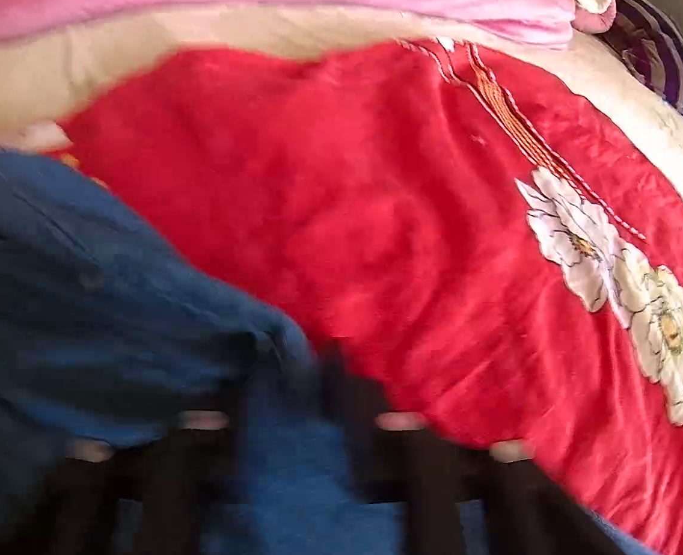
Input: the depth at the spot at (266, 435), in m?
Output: roughly 0.097 m
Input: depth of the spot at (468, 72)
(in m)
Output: roughly 0.287 m
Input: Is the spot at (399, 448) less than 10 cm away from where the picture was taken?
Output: yes
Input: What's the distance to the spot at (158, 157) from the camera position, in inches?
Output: roughly 6.3 in
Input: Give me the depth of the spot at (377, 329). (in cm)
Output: roughly 13.2 cm
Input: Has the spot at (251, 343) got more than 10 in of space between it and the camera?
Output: no
